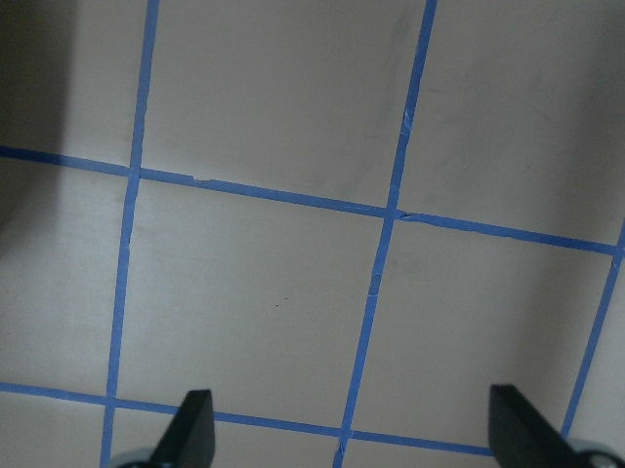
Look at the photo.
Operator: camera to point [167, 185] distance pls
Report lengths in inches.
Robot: Depth: 17.0 in.
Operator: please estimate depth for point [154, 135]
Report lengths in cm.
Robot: Point [154, 135] sits about 42.2 cm away.
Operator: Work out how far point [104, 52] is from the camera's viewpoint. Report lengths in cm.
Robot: 40.7 cm or so.
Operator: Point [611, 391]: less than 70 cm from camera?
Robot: yes
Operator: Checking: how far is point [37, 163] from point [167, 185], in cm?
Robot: 12.2 cm or so.
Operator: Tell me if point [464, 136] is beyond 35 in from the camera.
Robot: no
